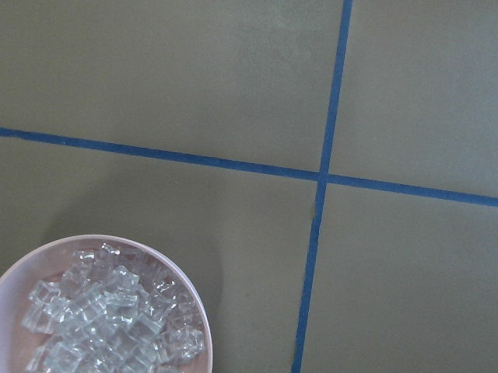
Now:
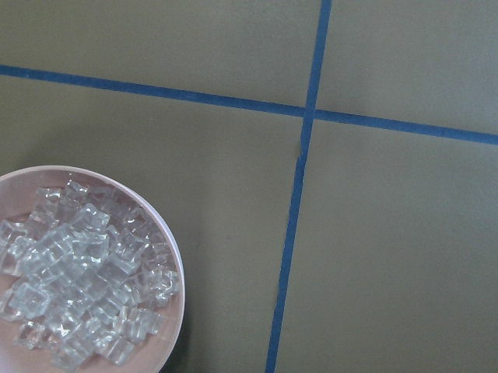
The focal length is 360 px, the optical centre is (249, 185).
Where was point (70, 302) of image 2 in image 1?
[100, 360]
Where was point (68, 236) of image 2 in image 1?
[100, 296]
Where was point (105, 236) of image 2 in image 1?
[136, 297]
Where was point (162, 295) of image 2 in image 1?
[187, 354]
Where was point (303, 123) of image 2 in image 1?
[317, 187]
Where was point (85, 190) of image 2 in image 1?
[117, 252]
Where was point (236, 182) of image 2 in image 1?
[255, 241]
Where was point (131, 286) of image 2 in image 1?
[158, 344]
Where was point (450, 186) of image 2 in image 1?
[456, 246]
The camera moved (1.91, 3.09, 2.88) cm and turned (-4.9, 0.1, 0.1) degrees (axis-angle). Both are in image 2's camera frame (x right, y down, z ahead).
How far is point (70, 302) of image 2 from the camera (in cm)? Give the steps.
In image 1: (100, 360)
Lens distortion: small
With the camera's turn undone = (100, 360) rotated by (4.9, -0.1, -0.1) degrees = (105, 324)
Disparity in x = 105 - 70 = 35 px
Pixels from centre = 105 - 249 = -144 px
Depth = (focal length * move right - pixels from centre * move ahead) / disparity = (360 * 1.91 - (-144) * 2.88) / 35 = (687.6 - (-414.72)) / 35 = 1102.32 / 35 = 31.5 cm
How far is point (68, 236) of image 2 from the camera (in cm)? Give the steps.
In image 1: (100, 296)
Lens distortion: small
With the camera's turn undone = (100, 296) rotated by (4.9, -0.1, -0.1) degrees = (103, 263)
Disparity in x = 103 - 68 = 35 px
Pixels from centre = 103 - 249 = -146 px
Depth = (focal length * move right - pixels from centre * move ahead) / disparity = (360 * 1.91 - (-146) * 2.88) / 35 = (687.6 - (-420.48)) / 35 = 1108.08 / 35 = 31.7 cm
